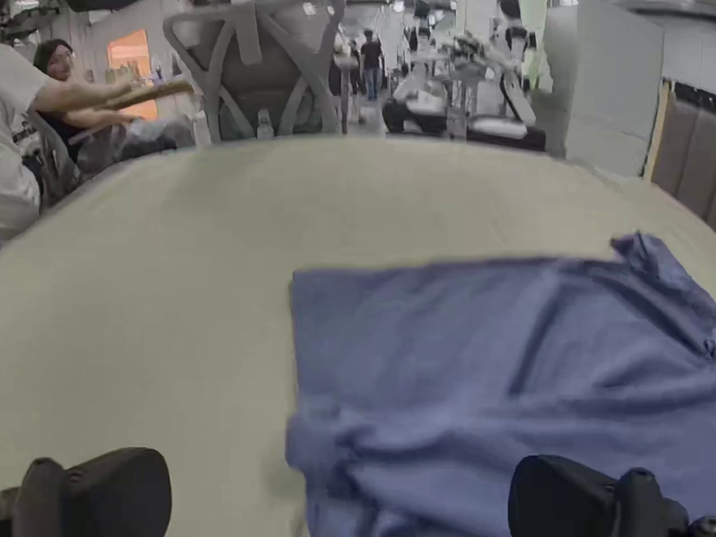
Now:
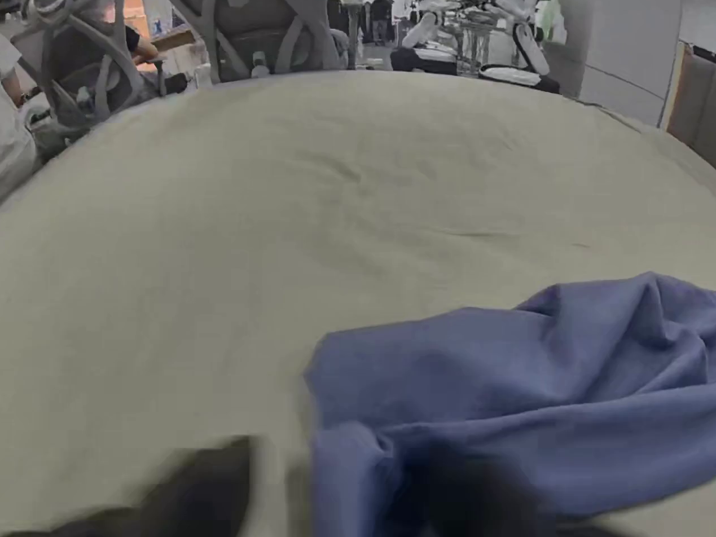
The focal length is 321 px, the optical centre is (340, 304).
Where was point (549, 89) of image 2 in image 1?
[536, 144]
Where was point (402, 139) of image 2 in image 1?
[392, 225]
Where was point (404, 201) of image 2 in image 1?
[392, 303]
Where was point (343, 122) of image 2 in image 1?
[337, 202]
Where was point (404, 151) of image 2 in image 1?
[395, 241]
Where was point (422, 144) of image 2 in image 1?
[412, 232]
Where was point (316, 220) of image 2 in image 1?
[310, 324]
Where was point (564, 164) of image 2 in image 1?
[548, 245]
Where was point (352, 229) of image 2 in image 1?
[343, 336]
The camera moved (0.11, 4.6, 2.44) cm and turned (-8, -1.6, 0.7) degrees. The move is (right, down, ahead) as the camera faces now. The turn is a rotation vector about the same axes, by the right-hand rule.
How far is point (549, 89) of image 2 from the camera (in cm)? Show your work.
Same point in image 1: (536, 144)
Lens distortion: too large to triangulate
Estimated depth: about 189.3 cm
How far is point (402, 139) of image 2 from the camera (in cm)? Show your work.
Same point in image 1: (392, 225)
Lens distortion: too large to triangulate
Estimated depth: about 36.0 cm
